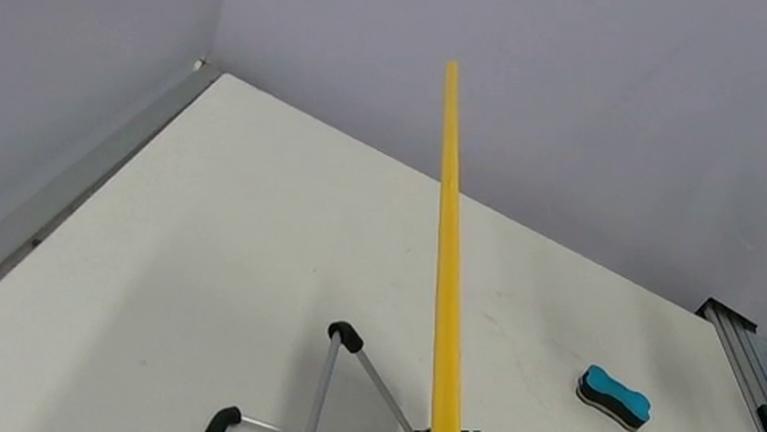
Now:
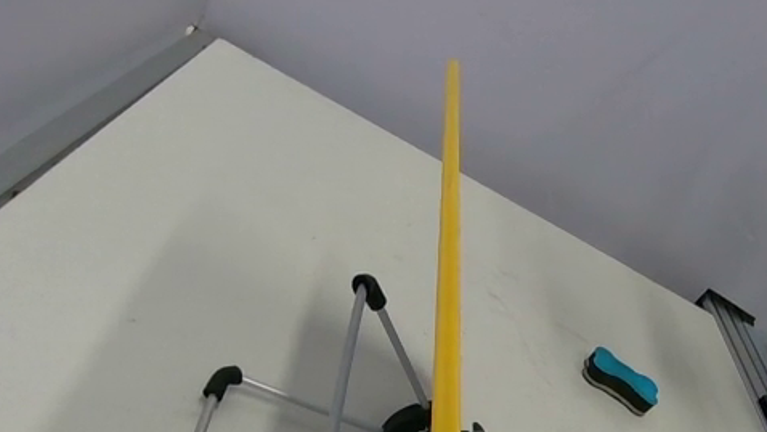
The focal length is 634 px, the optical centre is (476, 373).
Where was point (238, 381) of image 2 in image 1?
[237, 421]
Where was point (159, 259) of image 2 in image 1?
[165, 301]
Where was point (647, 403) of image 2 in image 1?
[639, 420]
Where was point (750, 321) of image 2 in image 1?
[752, 329]
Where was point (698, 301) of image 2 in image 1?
[699, 310]
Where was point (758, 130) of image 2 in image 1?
[752, 143]
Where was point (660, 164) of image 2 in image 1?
[656, 178]
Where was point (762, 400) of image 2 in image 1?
[761, 410]
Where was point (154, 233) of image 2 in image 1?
[161, 276]
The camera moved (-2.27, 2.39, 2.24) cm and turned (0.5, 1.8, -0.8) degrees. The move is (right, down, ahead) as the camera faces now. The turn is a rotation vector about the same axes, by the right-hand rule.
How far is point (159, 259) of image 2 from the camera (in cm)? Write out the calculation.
Same point in image 1: (165, 301)
Lens distortion: small
With the camera's turn undone = (165, 301) rotated by (-0.5, -1.8, 0.8) degrees = (141, 301)
Parallax in y = 301 - 259 = 42 px
Pixels from centre = 301 - 373 = -72 px
Depth = (focal length * move down - pixels from centre * move ahead) / parallax = (634 * 2.39 - (-72) * 2.24) / 42 = (1515.26 - (-161.28)) / 42 = 1676.54 / 42 = 39.9 cm
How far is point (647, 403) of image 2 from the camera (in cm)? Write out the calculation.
Same point in image 1: (639, 420)
Lens distortion: small
With the camera's turn undone = (639, 420) rotated by (-0.5, -1.8, 0.8) degrees = (617, 427)
Parallax in x = 617 - 647 = -30 px
Pixels from centre = 617 - 476 = 141 px
Depth = (focal length * move right - pixels from centre * move ahead) / parallax = (634 * (-2.27) - 141 * 2.24) / (-30) = (-1439.18 - 315.84) / (-30) = -1755.02 / (-30) = 58.5 cm
